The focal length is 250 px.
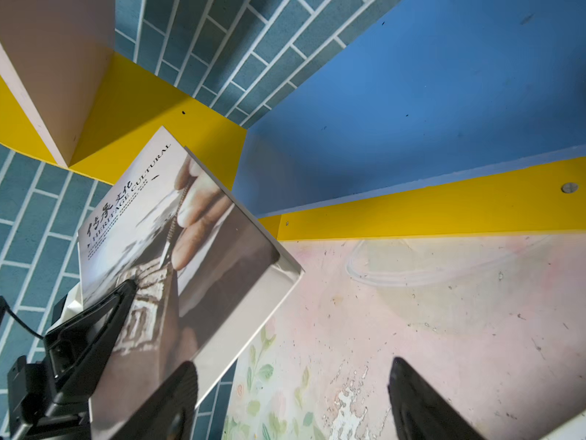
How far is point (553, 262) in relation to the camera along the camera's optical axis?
8.88 inches

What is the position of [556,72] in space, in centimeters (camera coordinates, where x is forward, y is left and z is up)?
(14.7, -15.0, 7.8)

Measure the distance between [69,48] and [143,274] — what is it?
0.756ft

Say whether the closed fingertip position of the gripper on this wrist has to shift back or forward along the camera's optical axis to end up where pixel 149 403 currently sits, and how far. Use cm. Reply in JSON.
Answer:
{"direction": "back", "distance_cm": 2.3}

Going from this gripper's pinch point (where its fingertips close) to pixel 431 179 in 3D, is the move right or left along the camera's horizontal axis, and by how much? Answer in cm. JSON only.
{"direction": "right", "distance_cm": 10.5}

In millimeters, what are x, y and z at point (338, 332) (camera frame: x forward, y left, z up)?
(384, -71, -166)

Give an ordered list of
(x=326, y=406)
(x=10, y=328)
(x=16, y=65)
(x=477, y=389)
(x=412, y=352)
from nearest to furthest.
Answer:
1. (x=16, y=65)
2. (x=477, y=389)
3. (x=412, y=352)
4. (x=326, y=406)
5. (x=10, y=328)

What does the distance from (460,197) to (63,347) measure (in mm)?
396

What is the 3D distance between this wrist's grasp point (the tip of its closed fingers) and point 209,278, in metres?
0.085

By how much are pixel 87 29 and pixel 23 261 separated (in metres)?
0.392

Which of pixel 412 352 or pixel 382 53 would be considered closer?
pixel 382 53

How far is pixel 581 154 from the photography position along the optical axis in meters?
0.134

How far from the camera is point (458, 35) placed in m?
0.205

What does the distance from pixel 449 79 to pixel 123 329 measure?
0.305m

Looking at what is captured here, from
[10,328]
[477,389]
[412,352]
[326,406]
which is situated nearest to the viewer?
[477,389]

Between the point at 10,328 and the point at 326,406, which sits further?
the point at 10,328

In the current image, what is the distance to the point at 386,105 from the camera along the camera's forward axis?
24.3 cm

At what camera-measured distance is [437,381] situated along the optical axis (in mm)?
264

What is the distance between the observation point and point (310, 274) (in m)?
0.471

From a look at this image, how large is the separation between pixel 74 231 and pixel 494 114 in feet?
2.103

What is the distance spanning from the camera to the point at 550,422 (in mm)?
197

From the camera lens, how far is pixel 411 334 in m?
0.299

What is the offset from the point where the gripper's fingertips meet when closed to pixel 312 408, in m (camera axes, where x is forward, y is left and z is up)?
(0.288, -0.032, -0.224)

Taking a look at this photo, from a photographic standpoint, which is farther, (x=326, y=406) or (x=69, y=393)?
(x=326, y=406)

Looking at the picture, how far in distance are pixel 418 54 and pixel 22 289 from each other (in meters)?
0.667

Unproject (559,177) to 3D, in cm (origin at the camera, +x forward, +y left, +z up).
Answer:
(23.3, -24.4, 3.7)

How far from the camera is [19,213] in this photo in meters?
0.430
